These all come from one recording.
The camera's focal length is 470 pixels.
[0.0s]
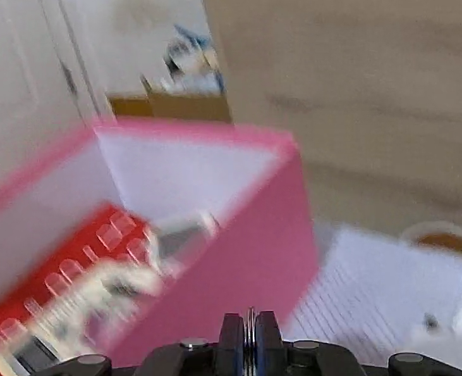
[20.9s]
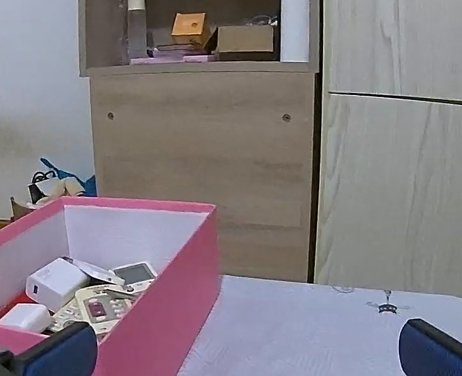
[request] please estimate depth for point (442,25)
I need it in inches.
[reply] 27.6 inches
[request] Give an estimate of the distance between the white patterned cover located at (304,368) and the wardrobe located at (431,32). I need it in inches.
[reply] 23.1 inches
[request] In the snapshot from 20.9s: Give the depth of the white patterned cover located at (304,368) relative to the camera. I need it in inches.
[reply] 15.9 inches
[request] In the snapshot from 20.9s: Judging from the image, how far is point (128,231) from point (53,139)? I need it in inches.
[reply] 38.4 inches
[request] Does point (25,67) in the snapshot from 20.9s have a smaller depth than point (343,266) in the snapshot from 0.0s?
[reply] nope
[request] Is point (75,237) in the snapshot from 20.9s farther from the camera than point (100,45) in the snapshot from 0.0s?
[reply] nope
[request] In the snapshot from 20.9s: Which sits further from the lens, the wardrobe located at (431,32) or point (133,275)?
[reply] the wardrobe located at (431,32)
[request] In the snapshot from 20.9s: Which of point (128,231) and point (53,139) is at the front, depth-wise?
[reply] point (128,231)
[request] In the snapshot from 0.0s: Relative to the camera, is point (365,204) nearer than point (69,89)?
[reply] yep
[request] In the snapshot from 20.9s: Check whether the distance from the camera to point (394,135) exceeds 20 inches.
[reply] yep
